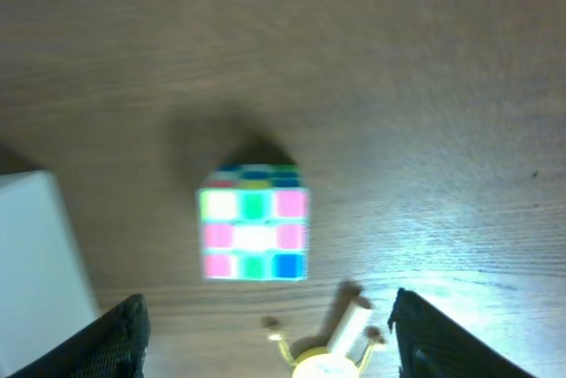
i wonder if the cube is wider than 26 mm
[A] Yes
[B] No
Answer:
A
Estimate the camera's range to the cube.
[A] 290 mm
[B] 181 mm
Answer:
B
